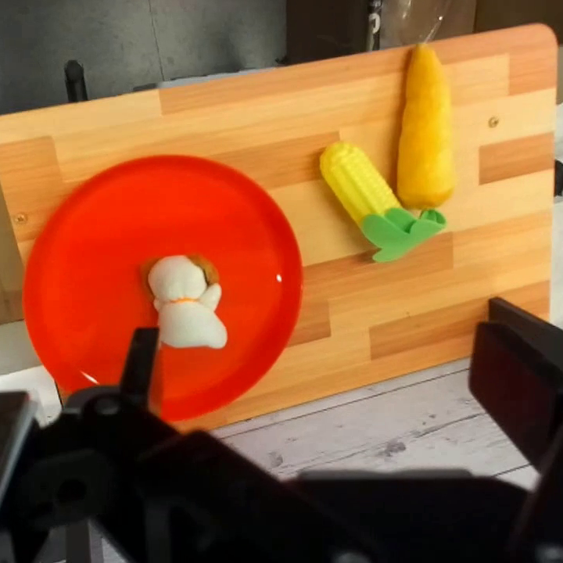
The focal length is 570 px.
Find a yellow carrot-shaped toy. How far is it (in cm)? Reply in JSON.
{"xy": [425, 130], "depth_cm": 37.2}
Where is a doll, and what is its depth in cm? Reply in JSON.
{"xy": [188, 308], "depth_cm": 35.4}
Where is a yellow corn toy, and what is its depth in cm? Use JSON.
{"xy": [360, 184], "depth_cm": 36.9}
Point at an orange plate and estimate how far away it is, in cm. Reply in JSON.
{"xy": [97, 227], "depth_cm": 37.1}
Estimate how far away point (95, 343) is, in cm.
39.2
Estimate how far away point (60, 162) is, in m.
0.359
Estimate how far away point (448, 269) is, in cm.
43.8
